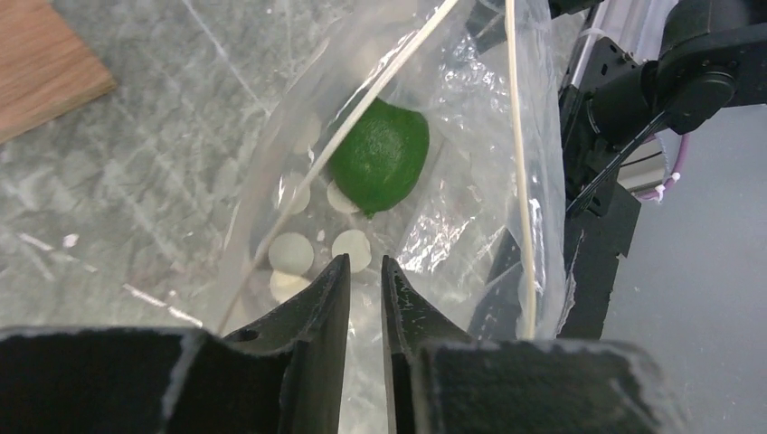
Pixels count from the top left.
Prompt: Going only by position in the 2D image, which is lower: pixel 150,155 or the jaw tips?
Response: The jaw tips.

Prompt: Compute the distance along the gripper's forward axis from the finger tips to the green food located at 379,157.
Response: 4.2 in.

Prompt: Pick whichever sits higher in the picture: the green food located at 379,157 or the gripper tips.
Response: The green food located at 379,157.

